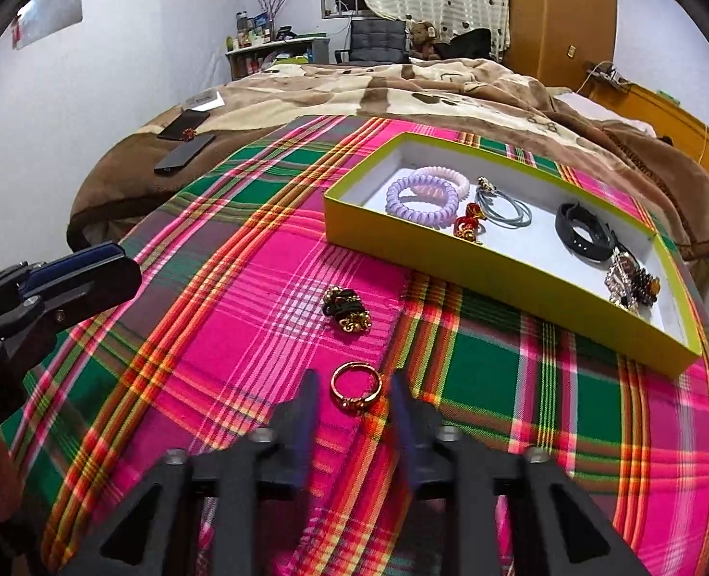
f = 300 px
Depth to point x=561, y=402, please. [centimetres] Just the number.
11.3

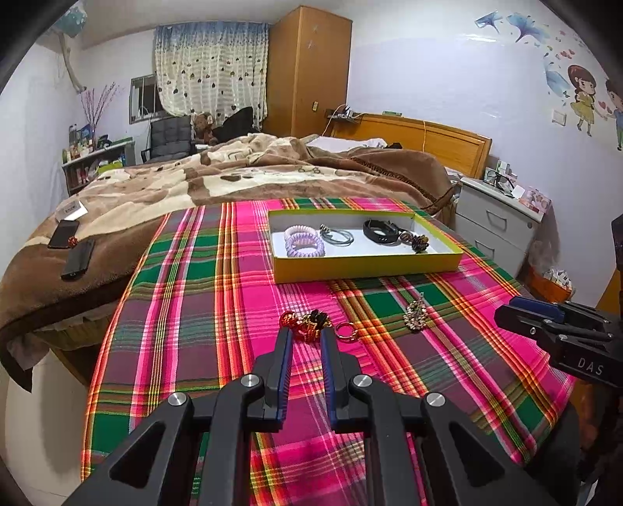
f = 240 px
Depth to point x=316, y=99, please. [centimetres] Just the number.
174.4

